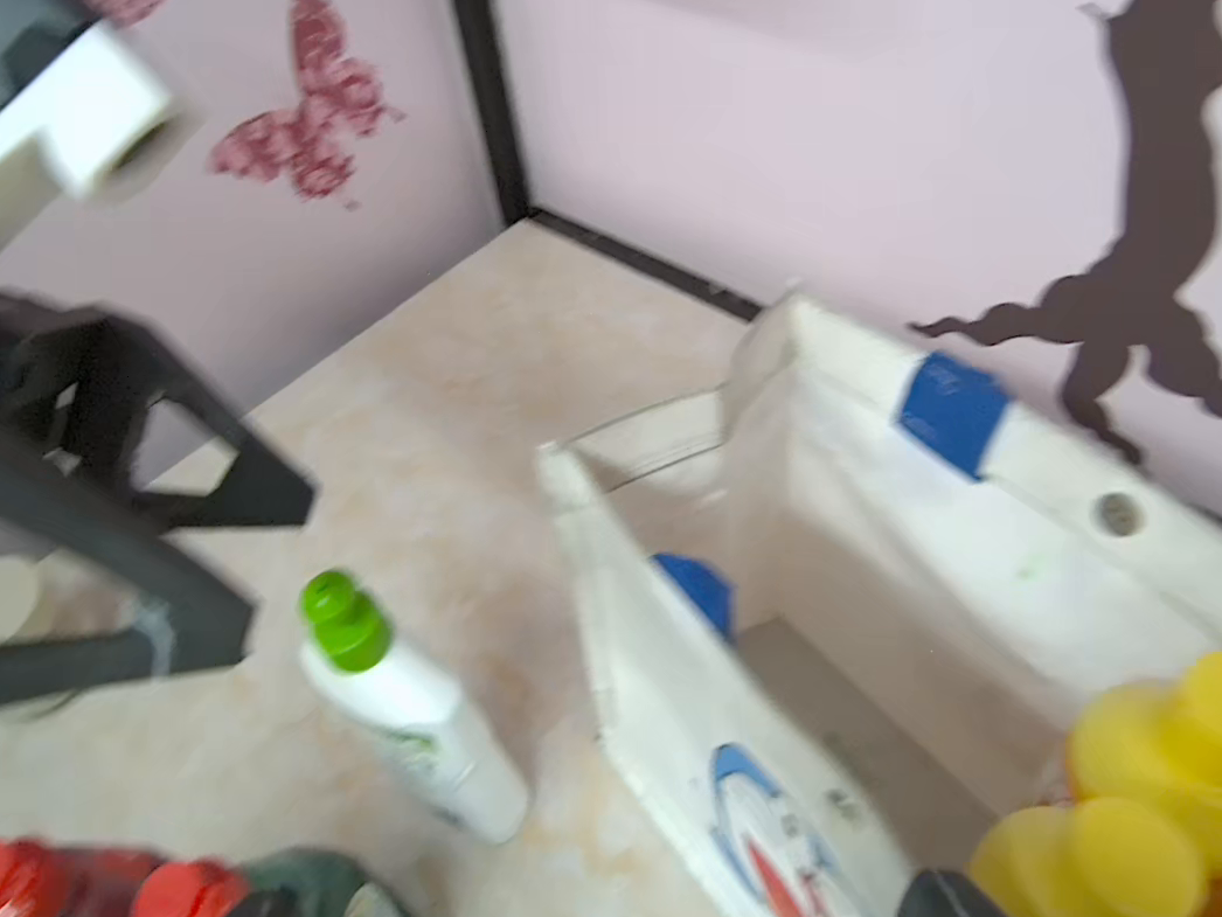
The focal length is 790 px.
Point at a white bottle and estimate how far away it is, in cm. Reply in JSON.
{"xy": [397, 694], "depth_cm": 33.9}
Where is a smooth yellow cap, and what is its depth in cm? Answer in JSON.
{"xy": [1138, 860], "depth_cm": 18.8}
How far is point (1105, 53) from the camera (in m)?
0.45
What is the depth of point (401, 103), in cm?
74.6
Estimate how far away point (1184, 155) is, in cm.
44.9
